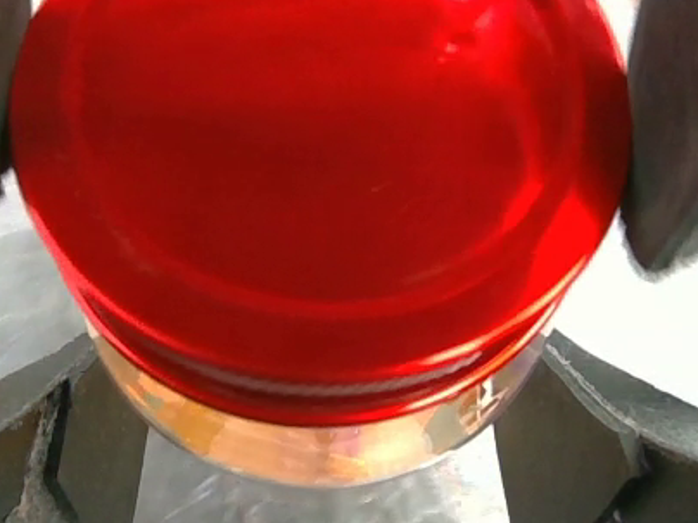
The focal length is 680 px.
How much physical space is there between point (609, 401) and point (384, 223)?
1.97 inches

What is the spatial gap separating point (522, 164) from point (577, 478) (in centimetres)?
5.5

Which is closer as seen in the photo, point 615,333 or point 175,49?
point 175,49

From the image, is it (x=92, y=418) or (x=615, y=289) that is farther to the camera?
(x=615, y=289)

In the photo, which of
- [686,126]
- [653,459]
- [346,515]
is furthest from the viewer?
[346,515]

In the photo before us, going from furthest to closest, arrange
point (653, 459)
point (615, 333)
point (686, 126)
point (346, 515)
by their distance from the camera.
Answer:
point (615, 333), point (346, 515), point (653, 459), point (686, 126)

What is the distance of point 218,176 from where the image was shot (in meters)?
0.061

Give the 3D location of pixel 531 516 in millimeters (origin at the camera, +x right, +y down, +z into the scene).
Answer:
(32, 45, 121)

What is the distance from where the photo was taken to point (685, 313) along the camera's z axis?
7.81 inches

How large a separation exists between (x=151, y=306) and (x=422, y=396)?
0.092 feet

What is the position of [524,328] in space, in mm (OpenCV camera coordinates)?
(16, 6, 62)

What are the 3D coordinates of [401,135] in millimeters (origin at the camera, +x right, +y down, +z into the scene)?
(5, -12, 63)

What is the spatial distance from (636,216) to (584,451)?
4.2 centimetres

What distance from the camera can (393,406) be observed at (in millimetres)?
68

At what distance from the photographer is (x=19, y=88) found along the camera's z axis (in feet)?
0.214

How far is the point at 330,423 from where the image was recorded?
6.8 centimetres

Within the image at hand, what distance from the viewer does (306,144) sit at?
63 mm

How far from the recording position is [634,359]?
192mm

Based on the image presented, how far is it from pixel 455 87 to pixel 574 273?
0.021 m

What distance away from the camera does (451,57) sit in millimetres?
67

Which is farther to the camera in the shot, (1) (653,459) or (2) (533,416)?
(2) (533,416)

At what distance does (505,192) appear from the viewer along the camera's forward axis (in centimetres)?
6.2

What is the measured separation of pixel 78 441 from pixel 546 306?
0.072 metres
